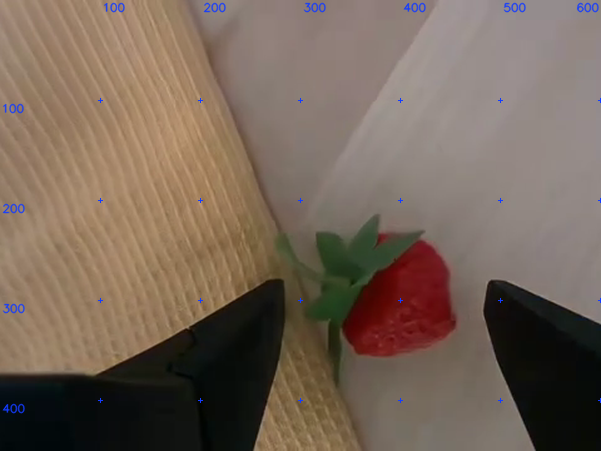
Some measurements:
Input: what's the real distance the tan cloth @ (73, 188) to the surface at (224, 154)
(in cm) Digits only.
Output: 4.1
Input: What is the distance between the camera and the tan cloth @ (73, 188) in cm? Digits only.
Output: 11.6
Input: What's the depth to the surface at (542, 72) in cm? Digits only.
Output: 11.8
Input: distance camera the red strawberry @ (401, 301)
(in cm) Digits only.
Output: 10.7
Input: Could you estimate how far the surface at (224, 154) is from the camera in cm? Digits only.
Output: 11.8
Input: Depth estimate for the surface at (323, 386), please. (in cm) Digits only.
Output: 11.5
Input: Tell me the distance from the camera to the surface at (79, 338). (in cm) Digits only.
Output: 11.6
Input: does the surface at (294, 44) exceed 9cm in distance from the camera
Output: Yes
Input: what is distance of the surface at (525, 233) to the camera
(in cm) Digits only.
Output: 11.7
